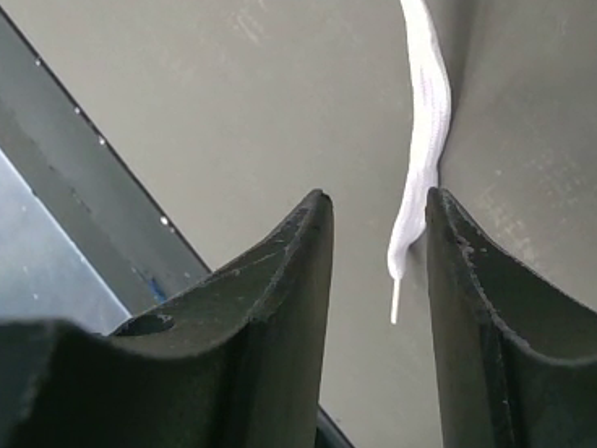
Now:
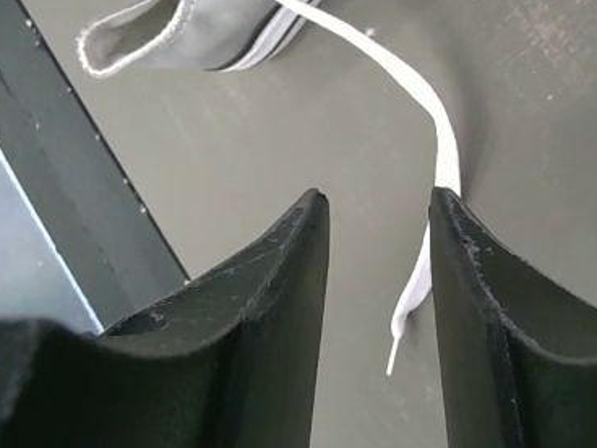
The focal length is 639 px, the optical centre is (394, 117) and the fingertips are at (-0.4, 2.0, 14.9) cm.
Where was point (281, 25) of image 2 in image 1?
out of view
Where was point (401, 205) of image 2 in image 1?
[375, 109]
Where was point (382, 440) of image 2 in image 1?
[398, 388]
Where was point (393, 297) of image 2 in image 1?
[385, 228]
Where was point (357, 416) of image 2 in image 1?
[368, 362]
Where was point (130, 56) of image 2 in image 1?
out of view
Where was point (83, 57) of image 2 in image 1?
out of view
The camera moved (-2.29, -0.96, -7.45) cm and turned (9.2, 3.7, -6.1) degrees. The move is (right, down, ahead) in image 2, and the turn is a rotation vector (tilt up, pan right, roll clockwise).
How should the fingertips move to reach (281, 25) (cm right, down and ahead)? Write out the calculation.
In image 1: out of view, so can't triangulate
Estimated depth ≈ 26.4 cm
Right of the camera = (x - centre x) * depth / focal length = (281 - 394) * 26.4 / 639 = -4.7 cm
Down from the camera = (y - centre y) * depth / focal length = (25 - 117) * 26.4 / 639 = -3.8 cm
From the fingertips = (right, down, depth) - fingertips = (-4.7, -3.8, 26.4) - (-0.4, 2.0, 14.9) = (-4.3, -5.8, 11.5) cm
Between the fingers? no
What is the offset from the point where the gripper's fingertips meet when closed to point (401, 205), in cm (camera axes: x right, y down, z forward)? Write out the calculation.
In image 1: (375, 109)
Lens distortion: small
Without the rotation = (375, 109) rotated by (-9.2, -3.7, 6.1) degrees = (329, 208)
Parallax in x = 329 - 401 = -72 px
Pixels from centre = 329 - 394 = -65 px
Depth = (focal length * move right - pixels from centre * move ahead) / parallax = (639 * (-2.29) - (-65) * (-7.45)) / (-72) = (-1463.31 - 484.25) / (-72) = -1947.56 / (-72) = 27.0 cm
Right of the camera = (x - centre x) * depth / focal length = (401 - 394) * 27.0 / 639 = 0.3 cm
Down from the camera = (y - centre y) * depth / focal length = (205 - 117) * 27.0 / 639 = 3.7 cm
From the fingertips = (right, down, depth) - fingertips = (0.3, 3.7, 27.0) - (-0.4, 2.0, 14.9) = (0.7, 1.7, 12.1) cm
Between the fingers? no
